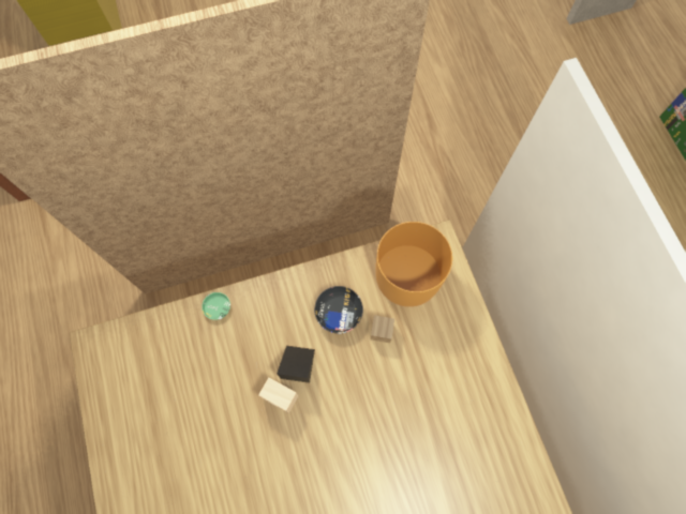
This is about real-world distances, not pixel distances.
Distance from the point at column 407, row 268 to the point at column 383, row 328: 0.160 m
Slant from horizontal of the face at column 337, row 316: 0 degrees
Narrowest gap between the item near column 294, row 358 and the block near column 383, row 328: 0.116 m
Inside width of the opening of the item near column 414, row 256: 0.147 m
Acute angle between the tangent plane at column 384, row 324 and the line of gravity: 90 degrees
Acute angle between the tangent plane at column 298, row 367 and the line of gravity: 44 degrees
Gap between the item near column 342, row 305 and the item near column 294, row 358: 0.048 m
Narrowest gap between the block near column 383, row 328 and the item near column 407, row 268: 0.039 m
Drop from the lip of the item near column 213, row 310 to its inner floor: 0.010 m
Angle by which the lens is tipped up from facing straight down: 20 degrees
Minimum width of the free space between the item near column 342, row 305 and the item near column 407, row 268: 0.048 m
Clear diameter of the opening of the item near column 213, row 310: 0.057 m
